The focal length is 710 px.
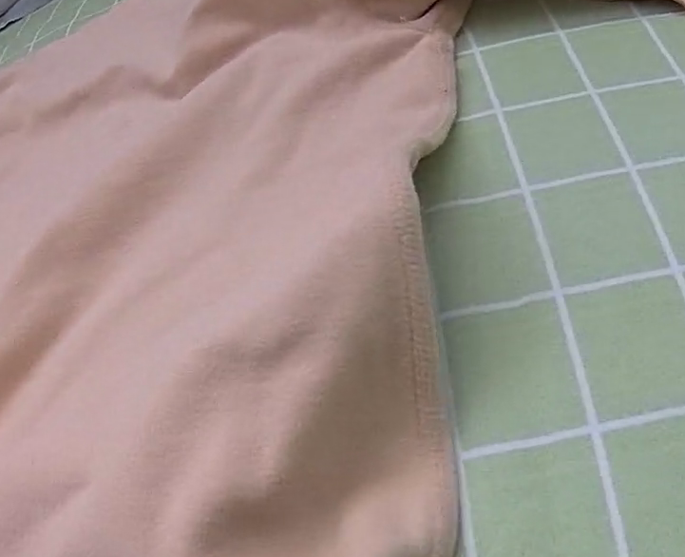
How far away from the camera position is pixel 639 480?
16.3 centimetres

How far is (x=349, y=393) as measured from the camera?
0.161m

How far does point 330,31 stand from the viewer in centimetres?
31.9

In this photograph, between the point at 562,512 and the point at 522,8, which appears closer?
the point at 562,512

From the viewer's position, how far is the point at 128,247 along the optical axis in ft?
0.901

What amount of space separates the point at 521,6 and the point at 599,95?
0.082 m

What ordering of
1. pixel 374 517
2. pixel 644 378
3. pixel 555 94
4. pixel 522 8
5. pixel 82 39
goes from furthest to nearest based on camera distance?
pixel 82 39 → pixel 522 8 → pixel 555 94 → pixel 644 378 → pixel 374 517

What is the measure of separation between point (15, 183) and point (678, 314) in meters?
0.325

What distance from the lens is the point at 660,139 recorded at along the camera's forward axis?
233 mm

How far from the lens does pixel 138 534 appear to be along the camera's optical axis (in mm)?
149

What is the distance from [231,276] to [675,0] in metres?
0.230

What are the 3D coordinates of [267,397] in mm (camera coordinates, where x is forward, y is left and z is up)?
(159, 17, -27)

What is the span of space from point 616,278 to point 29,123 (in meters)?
0.338

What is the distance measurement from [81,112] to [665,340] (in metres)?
0.323

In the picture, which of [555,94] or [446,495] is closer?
[446,495]

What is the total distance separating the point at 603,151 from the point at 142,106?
0.740ft

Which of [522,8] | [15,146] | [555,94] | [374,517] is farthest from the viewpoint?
[15,146]

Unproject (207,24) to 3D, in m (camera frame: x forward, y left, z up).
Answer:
(0.341, 0.068, 0.132)

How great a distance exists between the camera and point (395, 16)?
31.3 centimetres

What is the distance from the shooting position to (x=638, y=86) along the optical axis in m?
0.255

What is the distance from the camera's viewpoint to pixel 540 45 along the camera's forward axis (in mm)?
288

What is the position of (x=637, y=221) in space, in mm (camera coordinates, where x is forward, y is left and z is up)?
(214, -93, 22)
